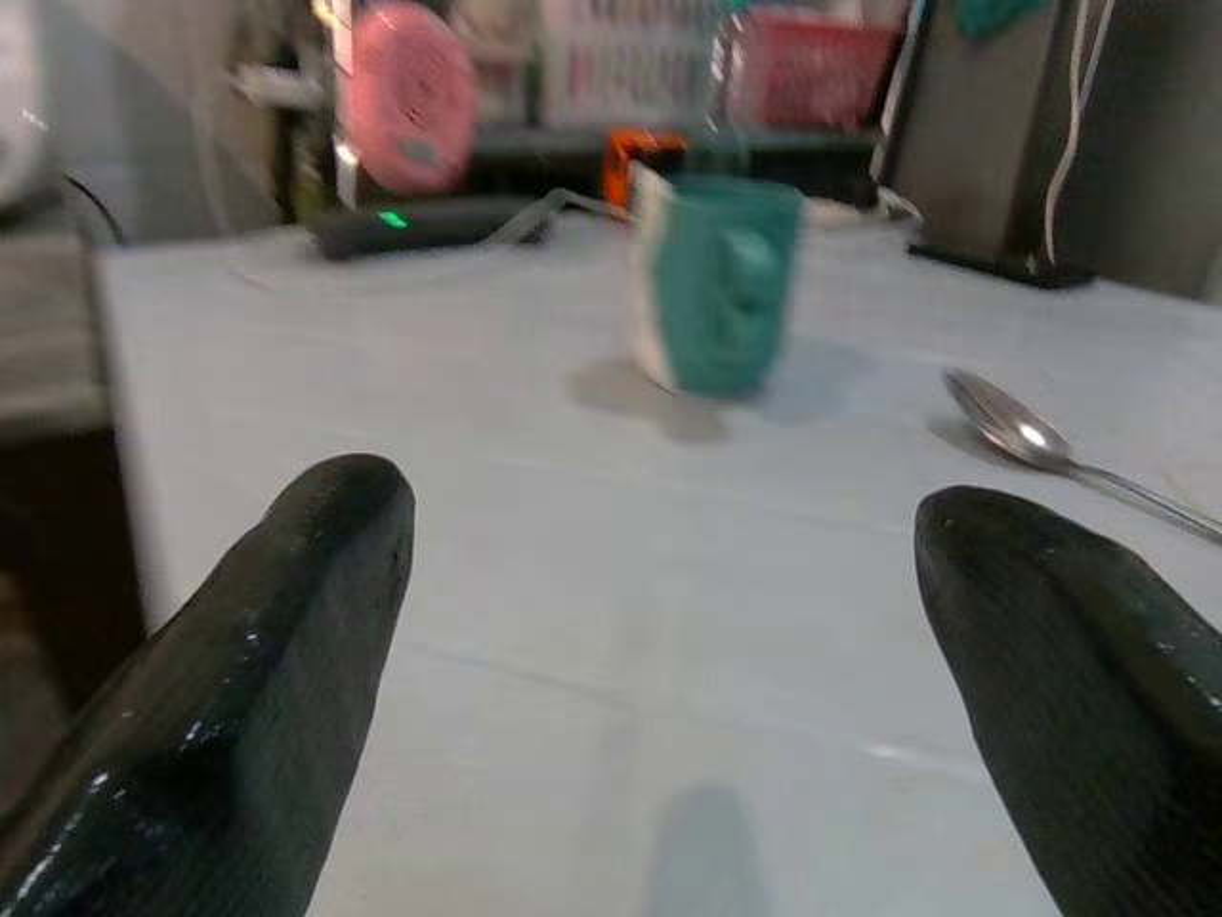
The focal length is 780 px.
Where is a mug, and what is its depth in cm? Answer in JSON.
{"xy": [715, 253], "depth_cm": 32.3}
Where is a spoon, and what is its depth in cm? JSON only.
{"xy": [1012, 428], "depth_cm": 32.7}
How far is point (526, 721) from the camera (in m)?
0.194
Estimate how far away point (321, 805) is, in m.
0.073
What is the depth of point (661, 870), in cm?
15.9
